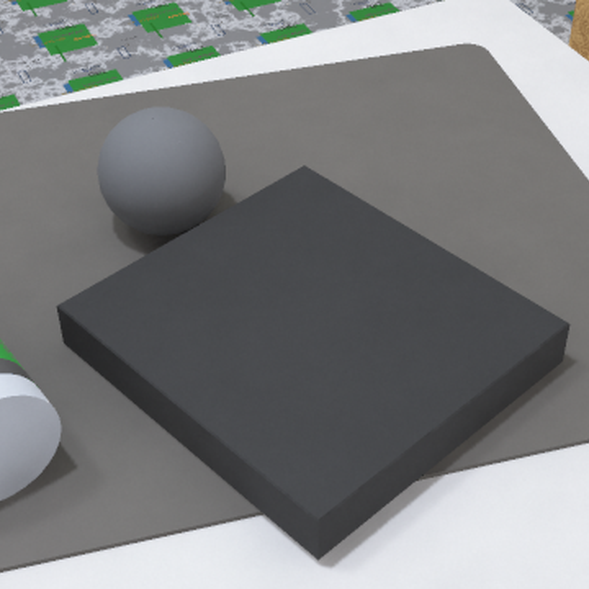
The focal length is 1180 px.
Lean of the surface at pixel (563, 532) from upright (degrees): 90
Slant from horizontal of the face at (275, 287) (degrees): 0
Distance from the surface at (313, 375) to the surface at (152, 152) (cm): 14.8
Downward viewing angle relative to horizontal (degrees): 42
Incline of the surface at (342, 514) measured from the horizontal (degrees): 89
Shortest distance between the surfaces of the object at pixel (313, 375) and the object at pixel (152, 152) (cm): 0.7
